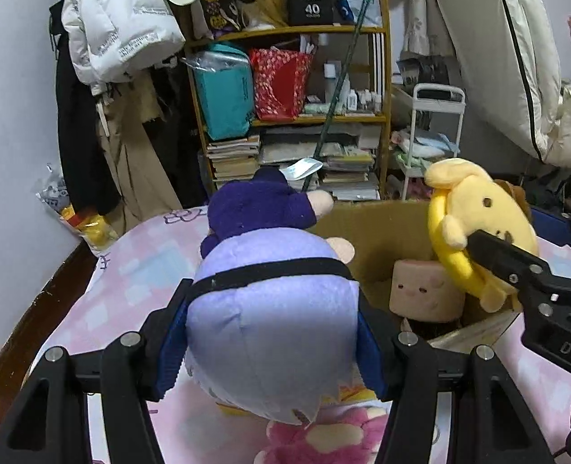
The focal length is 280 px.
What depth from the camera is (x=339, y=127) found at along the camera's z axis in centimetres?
99.4

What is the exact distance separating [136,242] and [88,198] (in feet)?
1.847

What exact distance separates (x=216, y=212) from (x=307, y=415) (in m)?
0.086

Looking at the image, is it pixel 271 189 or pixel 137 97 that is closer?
pixel 271 189

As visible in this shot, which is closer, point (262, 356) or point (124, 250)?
point (262, 356)

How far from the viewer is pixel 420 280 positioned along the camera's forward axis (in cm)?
22.6

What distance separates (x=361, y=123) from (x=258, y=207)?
99.1 cm

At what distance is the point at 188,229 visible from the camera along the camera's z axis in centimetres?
44.0

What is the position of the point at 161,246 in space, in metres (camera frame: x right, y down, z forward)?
(-0.195, 0.025, 0.407)

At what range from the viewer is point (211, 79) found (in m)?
0.755

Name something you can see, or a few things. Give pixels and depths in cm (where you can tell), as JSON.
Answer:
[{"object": "wooden shelf", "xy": [322, 119]}, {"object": "lavender-headed plush doll", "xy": [268, 325], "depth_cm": 8.0}, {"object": "pink flower plush", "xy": [318, 451]}, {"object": "pink square plush", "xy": [426, 288], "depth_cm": 22.1}, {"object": "cardboard box", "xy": [381, 234], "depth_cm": 26.8}]

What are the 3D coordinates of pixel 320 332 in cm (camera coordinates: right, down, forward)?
(1.1, 3.1, 8.2)

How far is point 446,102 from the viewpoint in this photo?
68.2 centimetres

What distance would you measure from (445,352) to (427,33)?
1212 mm

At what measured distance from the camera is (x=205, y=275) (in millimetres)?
94

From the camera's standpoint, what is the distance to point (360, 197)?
3.538 ft

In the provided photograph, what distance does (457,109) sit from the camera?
0.690m

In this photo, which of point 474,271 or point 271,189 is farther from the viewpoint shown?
point 474,271
